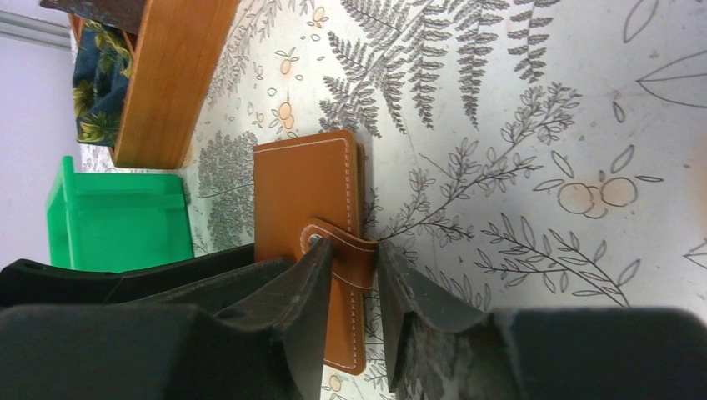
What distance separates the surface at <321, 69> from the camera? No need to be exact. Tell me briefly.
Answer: Close to 0.18 m.
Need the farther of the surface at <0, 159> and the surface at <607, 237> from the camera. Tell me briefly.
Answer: I'd go with the surface at <0, 159>.
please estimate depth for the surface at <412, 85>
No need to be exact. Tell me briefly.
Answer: 0.14 m from the camera.
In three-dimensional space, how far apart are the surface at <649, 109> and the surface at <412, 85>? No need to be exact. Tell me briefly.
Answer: Just about 0.08 m.
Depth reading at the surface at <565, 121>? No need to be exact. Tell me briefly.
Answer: 0.11 m, roughly.
